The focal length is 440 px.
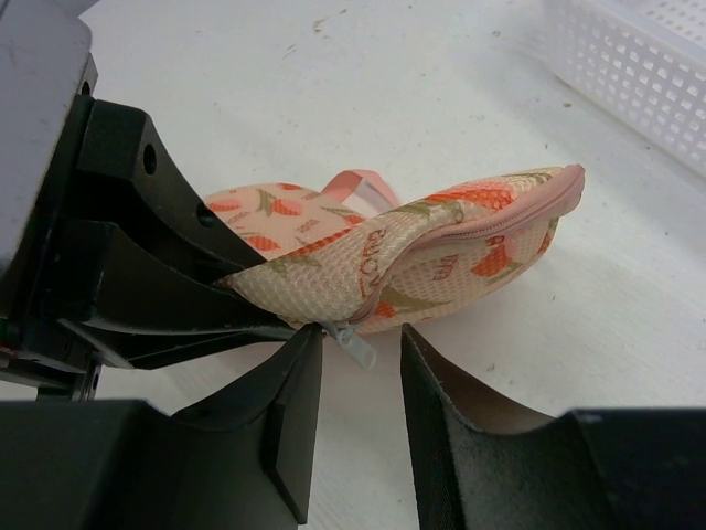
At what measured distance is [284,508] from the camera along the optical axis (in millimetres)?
82

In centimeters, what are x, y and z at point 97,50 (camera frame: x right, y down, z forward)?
(-30.7, -25.7, 49.7)

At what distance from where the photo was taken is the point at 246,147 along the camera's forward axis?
0.39 meters

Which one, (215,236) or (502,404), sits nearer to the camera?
(502,404)

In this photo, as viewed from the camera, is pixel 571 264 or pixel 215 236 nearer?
pixel 215 236

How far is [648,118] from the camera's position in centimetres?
30.5

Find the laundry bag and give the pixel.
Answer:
(408, 260)

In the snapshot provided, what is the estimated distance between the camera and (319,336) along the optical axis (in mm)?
139

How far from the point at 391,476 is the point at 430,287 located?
0.15 meters

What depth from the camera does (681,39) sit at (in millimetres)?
234

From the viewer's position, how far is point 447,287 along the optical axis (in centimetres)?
17.1

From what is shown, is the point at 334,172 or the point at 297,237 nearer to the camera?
the point at 297,237

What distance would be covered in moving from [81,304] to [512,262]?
0.14 m

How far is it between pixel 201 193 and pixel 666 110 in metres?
0.36

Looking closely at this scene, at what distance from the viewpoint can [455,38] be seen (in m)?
0.41

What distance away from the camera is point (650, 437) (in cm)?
3.3

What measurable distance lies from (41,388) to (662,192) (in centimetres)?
37.7

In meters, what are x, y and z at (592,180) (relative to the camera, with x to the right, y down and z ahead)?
(0.173, -0.068, 0.322)
